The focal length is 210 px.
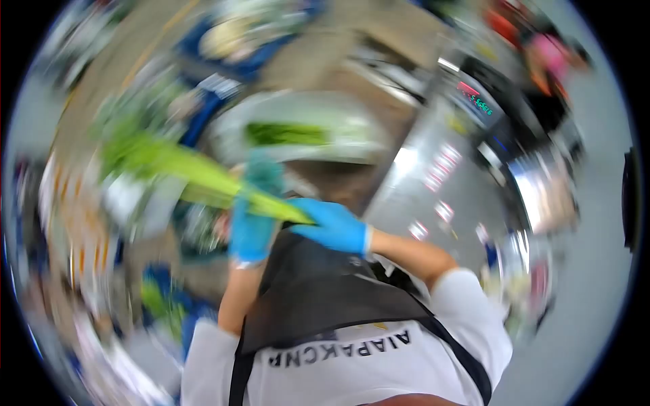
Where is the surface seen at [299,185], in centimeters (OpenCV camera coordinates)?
(-10.4, -7.5, 101.5)

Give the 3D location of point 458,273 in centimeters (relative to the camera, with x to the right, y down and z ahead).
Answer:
(24.0, 12.7, 28.9)

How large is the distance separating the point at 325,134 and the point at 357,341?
0.601m

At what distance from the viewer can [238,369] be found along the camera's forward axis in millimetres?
162

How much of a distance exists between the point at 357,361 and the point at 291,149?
65.2cm

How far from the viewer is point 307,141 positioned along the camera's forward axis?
2.473 ft

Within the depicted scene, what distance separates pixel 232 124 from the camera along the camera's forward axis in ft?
1.616

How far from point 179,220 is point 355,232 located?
1402 mm

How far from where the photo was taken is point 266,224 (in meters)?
0.321

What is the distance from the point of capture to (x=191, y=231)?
1227 mm

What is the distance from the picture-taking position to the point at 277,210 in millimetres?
325

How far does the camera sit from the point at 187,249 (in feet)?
4.182

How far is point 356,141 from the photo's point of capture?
62.8cm

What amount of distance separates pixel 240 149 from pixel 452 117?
0.759 metres

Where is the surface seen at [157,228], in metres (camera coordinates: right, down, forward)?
(-1.307, 0.218, 1.283)

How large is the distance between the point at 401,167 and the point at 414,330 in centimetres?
54.6

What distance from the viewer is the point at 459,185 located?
66.2cm
